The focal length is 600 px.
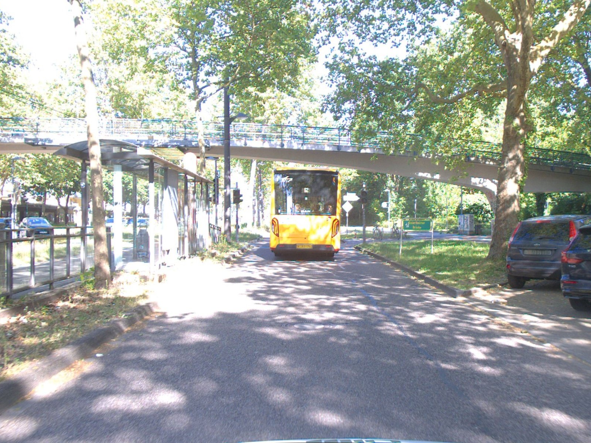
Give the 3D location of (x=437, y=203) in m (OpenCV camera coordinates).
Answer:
(16.83, -2.07, 70.09)

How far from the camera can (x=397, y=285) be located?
537 inches

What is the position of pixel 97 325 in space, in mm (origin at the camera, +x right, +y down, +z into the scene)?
(-2516, 1264, 7710)

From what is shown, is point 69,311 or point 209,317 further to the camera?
point 209,317

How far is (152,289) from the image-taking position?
1094 centimetres

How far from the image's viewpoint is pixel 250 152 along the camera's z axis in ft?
117

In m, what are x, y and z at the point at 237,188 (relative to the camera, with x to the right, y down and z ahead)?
(-3.29, -1.79, 34.26)

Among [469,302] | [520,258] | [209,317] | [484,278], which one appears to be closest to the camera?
[209,317]

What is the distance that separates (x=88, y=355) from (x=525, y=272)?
8752 mm

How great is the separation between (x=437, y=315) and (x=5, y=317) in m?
6.16

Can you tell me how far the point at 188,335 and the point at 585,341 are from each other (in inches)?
197

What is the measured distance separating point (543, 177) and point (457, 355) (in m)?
34.0

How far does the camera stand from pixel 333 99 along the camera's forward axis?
873 inches

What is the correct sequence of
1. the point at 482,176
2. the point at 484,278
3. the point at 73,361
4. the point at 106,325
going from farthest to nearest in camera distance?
the point at 482,176 → the point at 484,278 → the point at 106,325 → the point at 73,361

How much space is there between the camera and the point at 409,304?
10.7m

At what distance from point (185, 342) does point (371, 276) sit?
9053 mm

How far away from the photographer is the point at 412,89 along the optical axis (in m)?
22.6

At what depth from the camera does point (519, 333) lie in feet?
26.0

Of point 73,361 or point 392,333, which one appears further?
point 392,333

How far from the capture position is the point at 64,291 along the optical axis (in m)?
9.77

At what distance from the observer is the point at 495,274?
46.1 ft

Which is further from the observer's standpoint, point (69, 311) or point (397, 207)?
point (397, 207)

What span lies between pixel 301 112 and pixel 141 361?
40.5 metres
